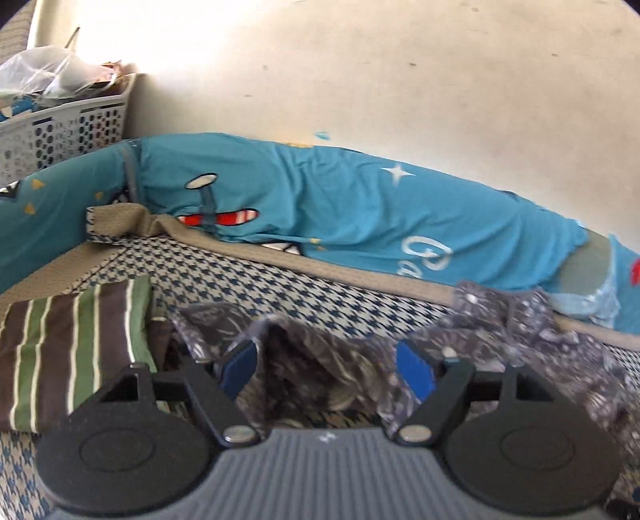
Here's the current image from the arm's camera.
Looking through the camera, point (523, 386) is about 7.7 centimetres away.
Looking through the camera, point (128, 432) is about 5.1 centimetres away.
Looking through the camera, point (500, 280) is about 41.4 centimetres away.
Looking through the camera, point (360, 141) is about 47.5 centimetres away.
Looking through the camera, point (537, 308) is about 35.5 centimetres away.
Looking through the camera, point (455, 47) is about 35.0 centimetres away.
